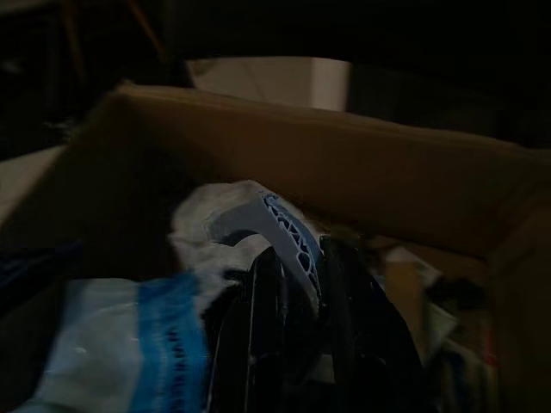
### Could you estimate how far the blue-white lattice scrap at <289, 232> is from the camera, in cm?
9.6

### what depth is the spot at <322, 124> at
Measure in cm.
29.0

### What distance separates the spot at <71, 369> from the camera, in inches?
9.3

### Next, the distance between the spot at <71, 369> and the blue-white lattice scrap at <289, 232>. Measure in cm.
22.7

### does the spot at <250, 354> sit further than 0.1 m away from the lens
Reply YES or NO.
NO

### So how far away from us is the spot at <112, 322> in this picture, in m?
0.265

